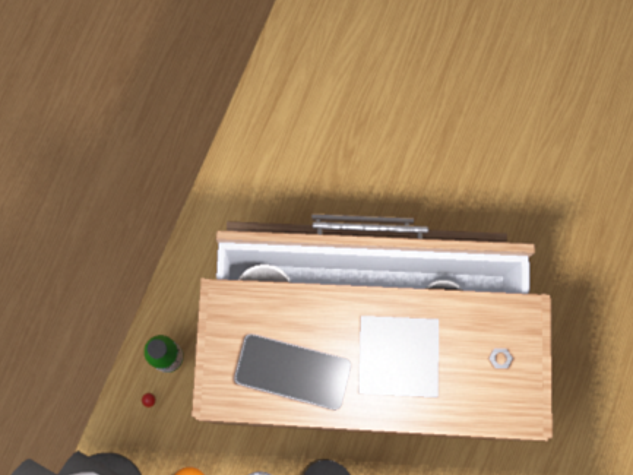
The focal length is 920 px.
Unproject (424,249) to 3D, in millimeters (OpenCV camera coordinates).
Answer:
(148, 16, 1292)

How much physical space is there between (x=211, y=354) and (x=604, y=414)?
27.83 inches

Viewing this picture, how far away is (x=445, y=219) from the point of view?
1.623 m

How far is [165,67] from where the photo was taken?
8.039 ft

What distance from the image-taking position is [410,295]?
1.256m

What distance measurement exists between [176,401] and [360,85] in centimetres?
64.9

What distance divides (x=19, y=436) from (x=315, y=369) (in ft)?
4.227

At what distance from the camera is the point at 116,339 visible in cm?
228.9

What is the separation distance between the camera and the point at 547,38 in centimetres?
170.1

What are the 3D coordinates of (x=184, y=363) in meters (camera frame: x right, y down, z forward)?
(-0.225, 0.215, 1.556)

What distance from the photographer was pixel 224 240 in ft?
4.222

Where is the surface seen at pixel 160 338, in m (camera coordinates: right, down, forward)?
(-0.251, 0.162, 1.454)

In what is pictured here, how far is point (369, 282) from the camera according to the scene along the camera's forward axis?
1.418 metres

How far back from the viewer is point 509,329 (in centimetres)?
125.0

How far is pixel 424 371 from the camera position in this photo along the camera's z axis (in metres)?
1.226
